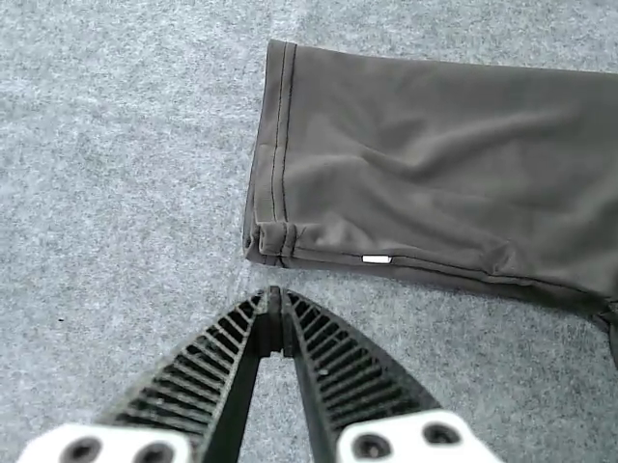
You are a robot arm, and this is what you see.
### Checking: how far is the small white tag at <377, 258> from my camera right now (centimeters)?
25.8

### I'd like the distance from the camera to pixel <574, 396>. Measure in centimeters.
22.7

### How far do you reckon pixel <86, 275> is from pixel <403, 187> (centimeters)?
20.6

